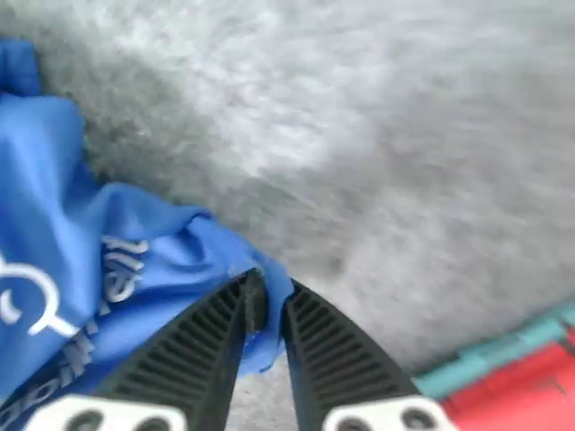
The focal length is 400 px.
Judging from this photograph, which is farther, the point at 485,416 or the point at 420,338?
the point at 420,338

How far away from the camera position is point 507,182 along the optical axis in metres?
0.153

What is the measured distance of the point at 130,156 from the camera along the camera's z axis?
0.503 feet

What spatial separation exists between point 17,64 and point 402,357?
0.196m

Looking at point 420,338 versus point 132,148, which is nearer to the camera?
point 132,148

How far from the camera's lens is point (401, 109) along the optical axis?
5.57 inches

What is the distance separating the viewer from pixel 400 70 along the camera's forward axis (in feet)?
0.444

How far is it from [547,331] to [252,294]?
5.32 inches

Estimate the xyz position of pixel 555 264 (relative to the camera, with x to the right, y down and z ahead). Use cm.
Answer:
(10.8, 2.0, 17.0)

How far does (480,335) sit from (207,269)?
13.1 cm

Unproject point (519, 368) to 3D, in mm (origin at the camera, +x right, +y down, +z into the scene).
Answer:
(94, 64, 171)

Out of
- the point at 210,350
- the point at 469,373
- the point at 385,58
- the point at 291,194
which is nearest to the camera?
the point at 210,350

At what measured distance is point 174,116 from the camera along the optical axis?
14.5 centimetres

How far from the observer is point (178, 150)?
152mm

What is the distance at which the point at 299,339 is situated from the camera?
0.102 meters

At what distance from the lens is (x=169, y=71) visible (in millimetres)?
138

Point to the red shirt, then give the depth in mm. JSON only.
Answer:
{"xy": [521, 387], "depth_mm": 165}

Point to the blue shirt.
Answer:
(109,287)

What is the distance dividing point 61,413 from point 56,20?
0.121m
